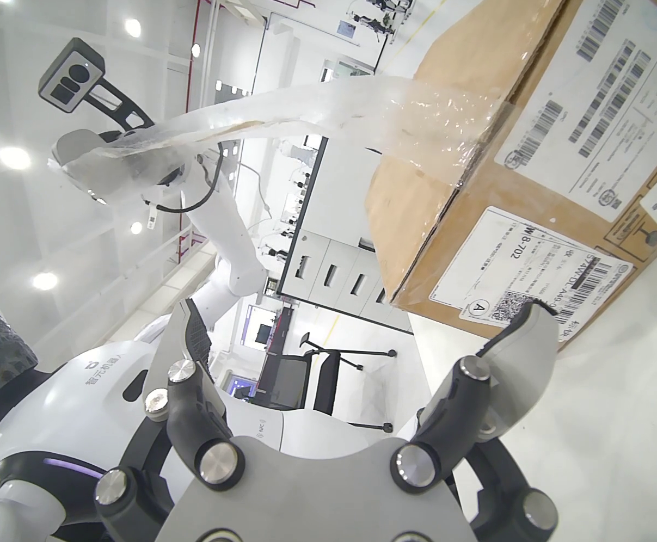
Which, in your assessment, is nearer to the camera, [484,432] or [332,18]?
[484,432]

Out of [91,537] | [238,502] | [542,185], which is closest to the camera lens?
[238,502]

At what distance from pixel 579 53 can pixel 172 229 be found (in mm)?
6099

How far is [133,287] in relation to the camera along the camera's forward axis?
466.0 cm

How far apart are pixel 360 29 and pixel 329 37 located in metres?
0.54

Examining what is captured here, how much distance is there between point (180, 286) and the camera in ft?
15.97

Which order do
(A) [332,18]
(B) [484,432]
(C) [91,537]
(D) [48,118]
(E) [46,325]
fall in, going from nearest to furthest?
(B) [484,432] → (C) [91,537] → (D) [48,118] → (E) [46,325] → (A) [332,18]

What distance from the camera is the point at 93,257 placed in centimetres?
385.5

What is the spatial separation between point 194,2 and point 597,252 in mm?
6260

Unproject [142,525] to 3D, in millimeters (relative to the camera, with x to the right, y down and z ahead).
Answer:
(-45, 62, 58)

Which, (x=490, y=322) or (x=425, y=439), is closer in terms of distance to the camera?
(x=425, y=439)

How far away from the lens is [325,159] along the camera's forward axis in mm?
905

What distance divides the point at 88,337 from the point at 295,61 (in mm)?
5782

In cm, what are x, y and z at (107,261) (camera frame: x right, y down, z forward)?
(-355.2, -11.1, 408.7)

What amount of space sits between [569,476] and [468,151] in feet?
0.80

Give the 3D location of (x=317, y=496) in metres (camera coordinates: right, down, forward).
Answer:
(-0.002, 0.047, 0.053)

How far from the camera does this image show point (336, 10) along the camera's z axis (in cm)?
415.6

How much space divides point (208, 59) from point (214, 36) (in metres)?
0.41

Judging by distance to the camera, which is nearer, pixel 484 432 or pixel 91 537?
pixel 484 432

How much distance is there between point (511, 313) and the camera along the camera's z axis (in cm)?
20.0

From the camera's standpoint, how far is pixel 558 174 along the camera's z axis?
0.15 metres

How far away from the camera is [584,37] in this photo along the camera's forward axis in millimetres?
118

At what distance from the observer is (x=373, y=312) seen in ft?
3.79
